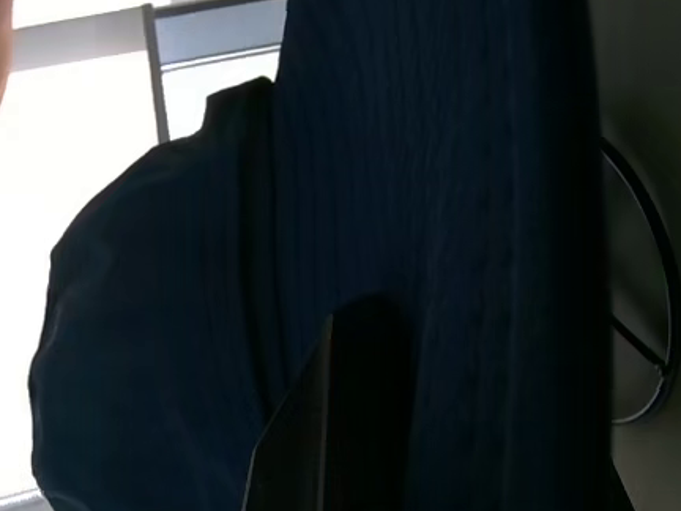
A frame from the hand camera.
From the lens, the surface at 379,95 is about 10.2 cm away.
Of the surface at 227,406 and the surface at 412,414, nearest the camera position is the surface at 412,414.
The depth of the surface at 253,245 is 13.7 cm.
